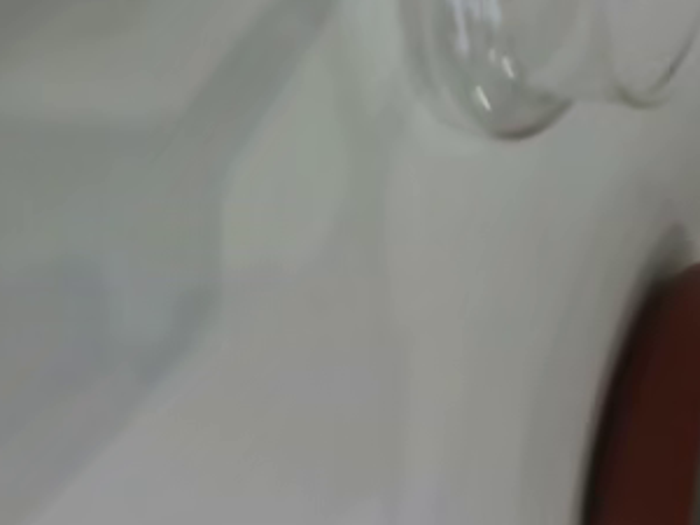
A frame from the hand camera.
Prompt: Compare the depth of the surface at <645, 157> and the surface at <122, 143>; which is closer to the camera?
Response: the surface at <122, 143>

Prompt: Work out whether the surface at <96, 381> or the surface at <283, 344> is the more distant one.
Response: the surface at <283, 344>

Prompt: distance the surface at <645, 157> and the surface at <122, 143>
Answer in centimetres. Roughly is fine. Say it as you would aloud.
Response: twenty centimetres

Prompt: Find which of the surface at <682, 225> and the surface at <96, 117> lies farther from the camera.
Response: the surface at <682, 225>

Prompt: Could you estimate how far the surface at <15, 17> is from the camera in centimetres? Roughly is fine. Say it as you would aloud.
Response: twelve centimetres

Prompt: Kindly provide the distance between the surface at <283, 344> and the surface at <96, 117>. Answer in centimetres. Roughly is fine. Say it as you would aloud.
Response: six centimetres

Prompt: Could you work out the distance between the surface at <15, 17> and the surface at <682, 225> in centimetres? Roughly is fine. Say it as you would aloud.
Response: twenty-seven centimetres

